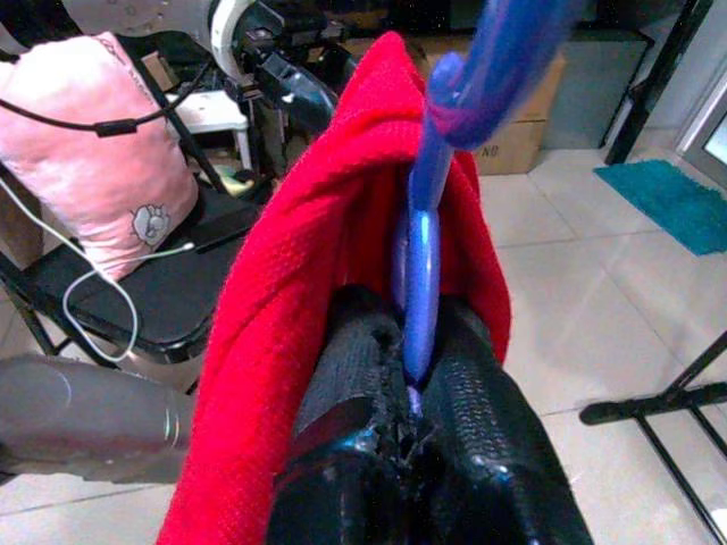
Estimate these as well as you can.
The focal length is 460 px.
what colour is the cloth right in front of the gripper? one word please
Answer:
red
Can you tell how far the pink cushion at <108, 148> is from the camera (mm)?
Answer:
roughly 676 mm
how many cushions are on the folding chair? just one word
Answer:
one
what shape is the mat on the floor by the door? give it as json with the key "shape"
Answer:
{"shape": "rectangle"}
